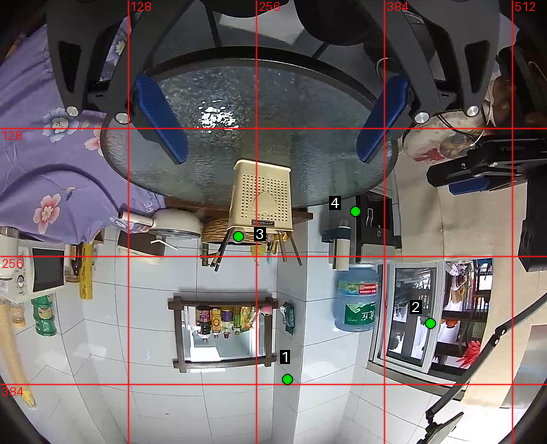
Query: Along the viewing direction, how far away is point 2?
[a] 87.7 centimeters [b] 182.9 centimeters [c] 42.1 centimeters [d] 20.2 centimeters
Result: [a]
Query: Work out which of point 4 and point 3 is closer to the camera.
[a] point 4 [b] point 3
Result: [b]
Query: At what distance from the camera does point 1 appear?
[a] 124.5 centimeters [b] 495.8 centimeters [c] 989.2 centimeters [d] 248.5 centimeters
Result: [a]
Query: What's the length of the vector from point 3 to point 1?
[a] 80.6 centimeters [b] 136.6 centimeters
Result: [b]
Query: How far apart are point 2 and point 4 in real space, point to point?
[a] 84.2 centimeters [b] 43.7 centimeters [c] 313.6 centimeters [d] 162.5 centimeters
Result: [a]
